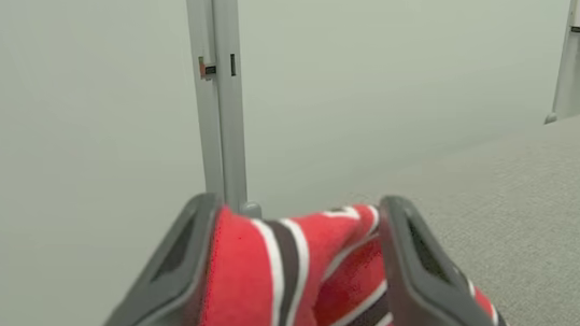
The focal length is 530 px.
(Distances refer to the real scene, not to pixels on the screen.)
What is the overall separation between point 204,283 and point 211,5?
753mm

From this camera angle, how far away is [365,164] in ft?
3.478

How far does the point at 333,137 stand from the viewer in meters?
0.990

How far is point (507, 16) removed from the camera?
118.6 centimetres

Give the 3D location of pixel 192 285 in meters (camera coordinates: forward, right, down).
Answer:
(0.083, -0.015, 0.020)

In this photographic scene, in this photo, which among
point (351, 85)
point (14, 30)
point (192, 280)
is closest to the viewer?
point (192, 280)

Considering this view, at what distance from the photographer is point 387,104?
104.9cm

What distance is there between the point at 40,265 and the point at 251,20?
480 millimetres

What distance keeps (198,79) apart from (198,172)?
5.92 inches

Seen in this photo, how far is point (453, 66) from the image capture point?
3.701 ft

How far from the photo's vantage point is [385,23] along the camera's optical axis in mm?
985

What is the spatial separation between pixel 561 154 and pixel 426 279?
29.58 inches

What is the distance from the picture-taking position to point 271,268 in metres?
0.097

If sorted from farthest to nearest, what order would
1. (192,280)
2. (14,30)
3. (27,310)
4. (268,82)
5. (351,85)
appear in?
(351,85) → (268,82) → (27,310) → (14,30) → (192,280)

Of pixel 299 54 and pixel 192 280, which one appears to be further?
pixel 299 54

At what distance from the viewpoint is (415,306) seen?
0.082 metres

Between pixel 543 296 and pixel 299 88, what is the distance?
553 millimetres

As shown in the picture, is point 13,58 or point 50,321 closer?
point 13,58

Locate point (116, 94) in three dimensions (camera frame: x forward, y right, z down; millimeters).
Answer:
(737, -242, -96)

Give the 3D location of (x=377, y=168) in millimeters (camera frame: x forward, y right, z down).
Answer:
(1080, 179, 11)

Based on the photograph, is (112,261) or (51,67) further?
(112,261)

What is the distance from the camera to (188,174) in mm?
837

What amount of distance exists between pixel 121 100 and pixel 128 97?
0.038ft
